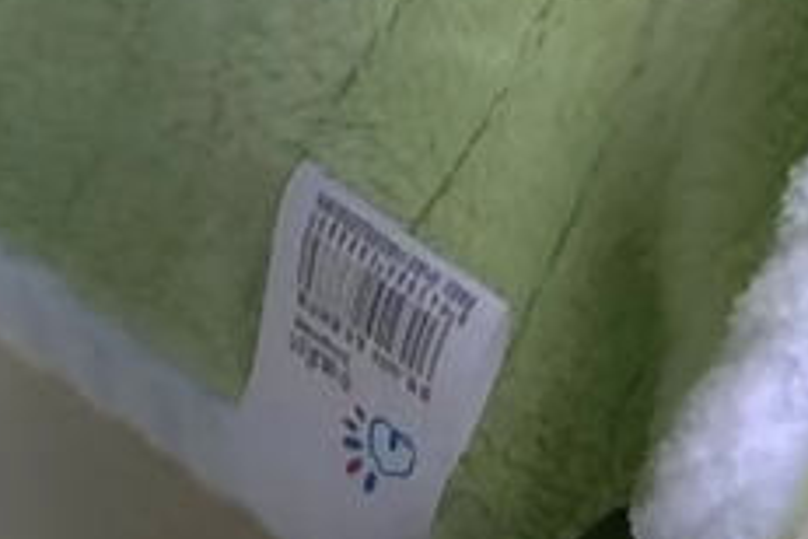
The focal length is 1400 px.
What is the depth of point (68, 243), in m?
0.15
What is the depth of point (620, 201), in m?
0.14
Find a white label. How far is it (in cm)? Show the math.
Pixel: (383, 341)
Opposite edges: (290, 534), (410, 235)
Apparent span = sqrt((410 - 290)^2 + (534 - 235)^2) = 322 px
Physical span: about 3.7 cm
Depth = focal length * physical span / apparent span = 1400 * 3.7 / 322 = 16.1 cm
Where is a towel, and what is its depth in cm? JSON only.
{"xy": [438, 19], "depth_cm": 14.7}
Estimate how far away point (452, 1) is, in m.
0.15
